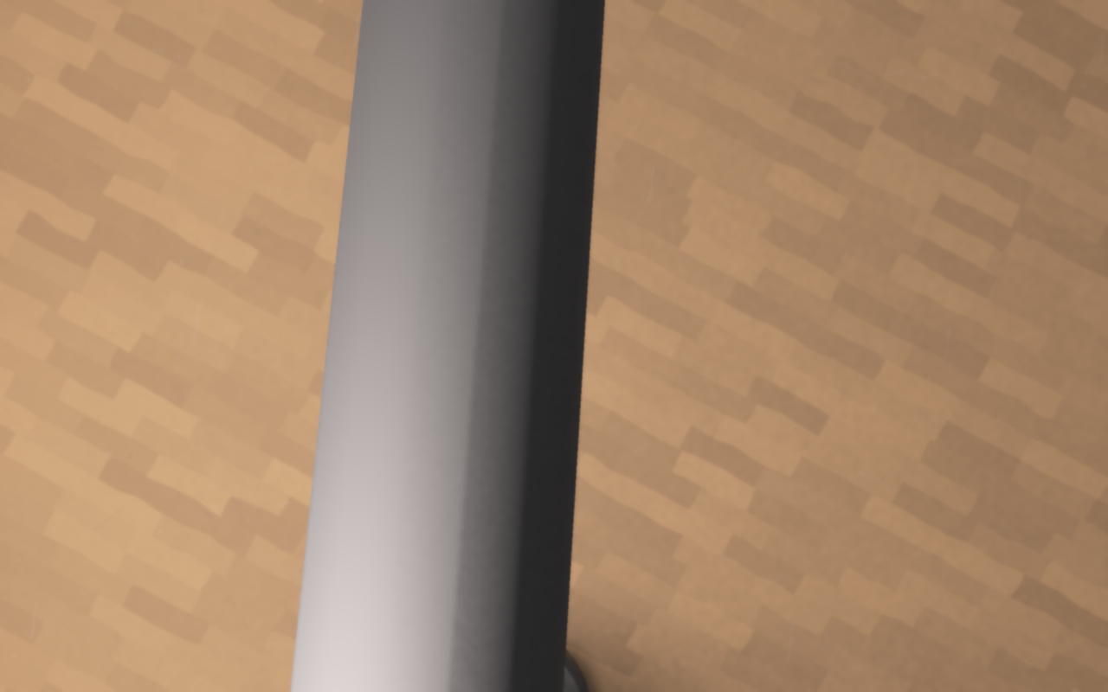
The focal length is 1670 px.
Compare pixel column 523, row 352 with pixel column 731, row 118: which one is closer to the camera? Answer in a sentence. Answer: Comparing pixel column 523, row 352 and pixel column 731, row 118, the smaller distance from the camera belongs to pixel column 523, row 352.
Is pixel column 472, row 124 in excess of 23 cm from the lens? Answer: Yes.
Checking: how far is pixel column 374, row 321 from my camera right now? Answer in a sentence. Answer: By my estimate, pixel column 374, row 321 is 34.6 cm from the camera.
